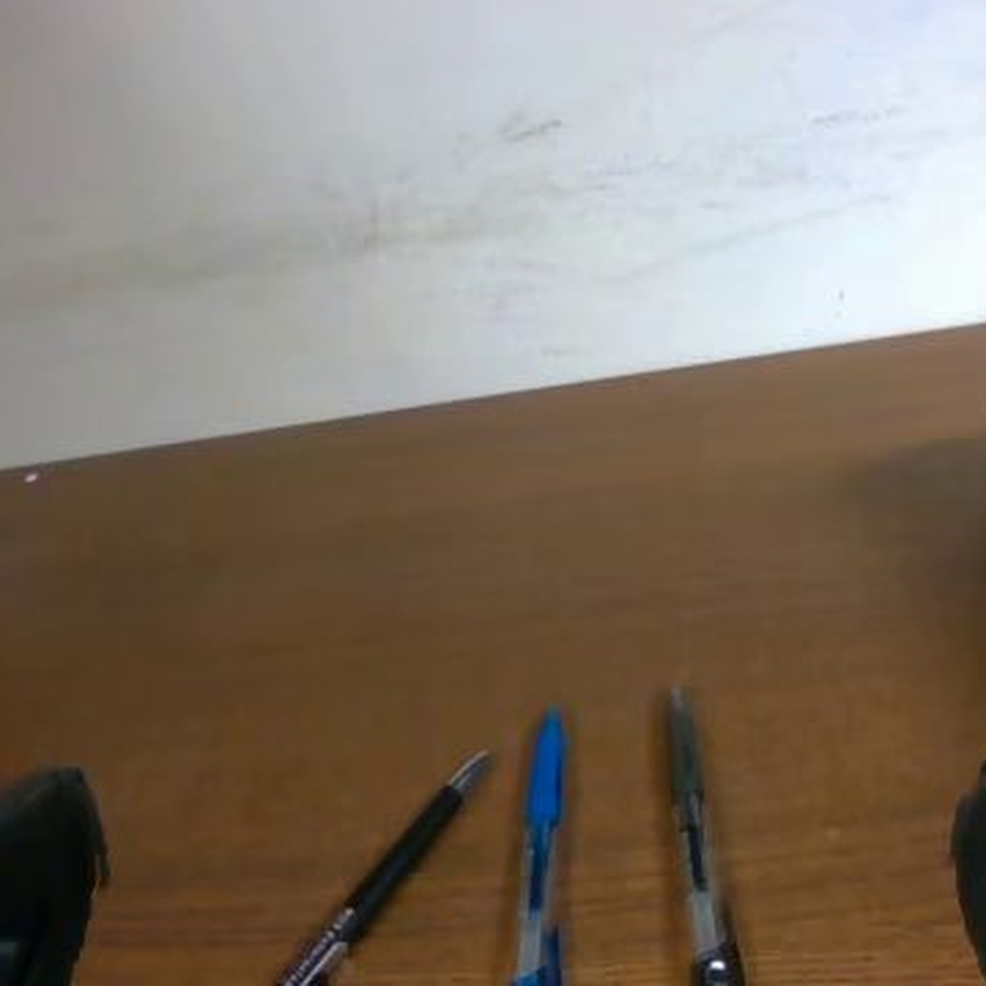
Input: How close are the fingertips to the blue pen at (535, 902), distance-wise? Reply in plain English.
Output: roughly 19.6 centimeters
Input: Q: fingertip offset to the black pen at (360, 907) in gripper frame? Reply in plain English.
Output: 5.6 centimeters to the left, 16.5 centimeters down and 12.1 centimeters forward, gripper frame.
